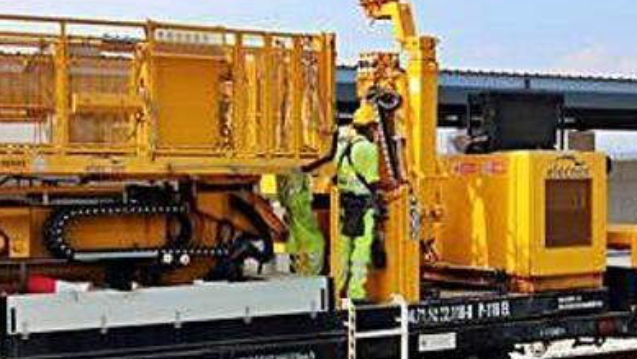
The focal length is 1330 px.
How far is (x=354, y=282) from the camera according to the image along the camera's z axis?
1176 cm

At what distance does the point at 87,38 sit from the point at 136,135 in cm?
86

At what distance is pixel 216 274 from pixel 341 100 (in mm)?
13082

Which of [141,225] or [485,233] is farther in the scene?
[485,233]

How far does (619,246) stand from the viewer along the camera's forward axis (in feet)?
47.2

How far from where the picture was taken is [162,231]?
11026 millimetres

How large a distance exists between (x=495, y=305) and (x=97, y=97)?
4.37m

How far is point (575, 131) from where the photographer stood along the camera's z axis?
36.8 meters

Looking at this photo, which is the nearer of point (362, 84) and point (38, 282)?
point (38, 282)

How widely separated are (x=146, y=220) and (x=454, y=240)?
3.94 metres

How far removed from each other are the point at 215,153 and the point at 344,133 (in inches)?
63.4

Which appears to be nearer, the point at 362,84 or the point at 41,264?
the point at 41,264

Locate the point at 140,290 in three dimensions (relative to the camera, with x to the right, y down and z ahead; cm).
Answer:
(-139, 87, 1026)

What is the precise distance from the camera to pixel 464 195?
44.4 ft

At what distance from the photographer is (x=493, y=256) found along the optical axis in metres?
13.2

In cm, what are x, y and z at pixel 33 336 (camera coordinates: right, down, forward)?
(-212, 117, 970)

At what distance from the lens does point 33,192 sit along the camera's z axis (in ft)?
33.9

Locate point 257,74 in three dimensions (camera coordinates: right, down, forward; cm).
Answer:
(-51, -88, 1123)

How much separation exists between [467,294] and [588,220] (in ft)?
5.22

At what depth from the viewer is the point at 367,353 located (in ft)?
37.9

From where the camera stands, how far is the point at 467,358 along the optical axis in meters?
12.9
